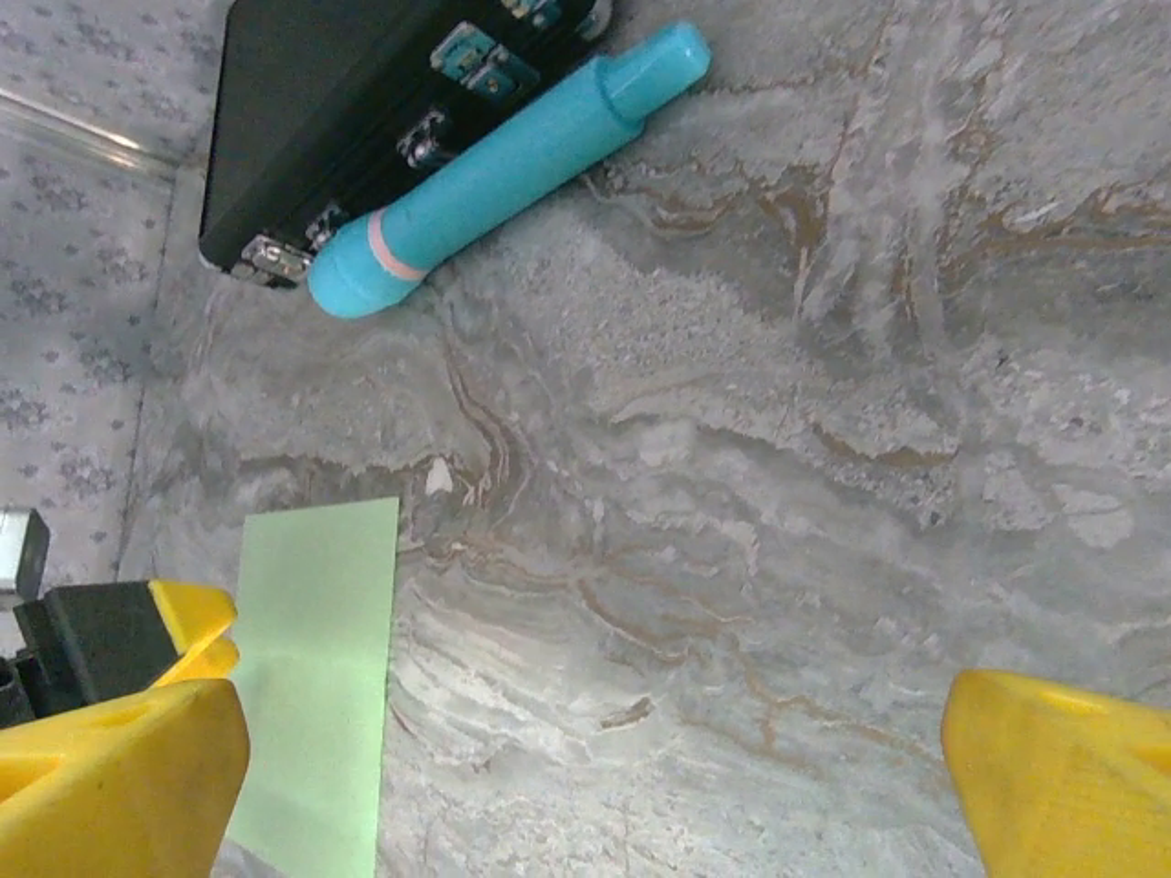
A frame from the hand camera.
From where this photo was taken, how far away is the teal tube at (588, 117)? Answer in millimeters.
That's 264 millimeters.
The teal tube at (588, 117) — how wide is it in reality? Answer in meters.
Around 0.032 meters, I'd say.
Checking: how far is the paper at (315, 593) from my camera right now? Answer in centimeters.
Estimated at 40.3 centimeters.
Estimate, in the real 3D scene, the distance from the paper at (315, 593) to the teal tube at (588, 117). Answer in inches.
It comes to 11.5 inches.
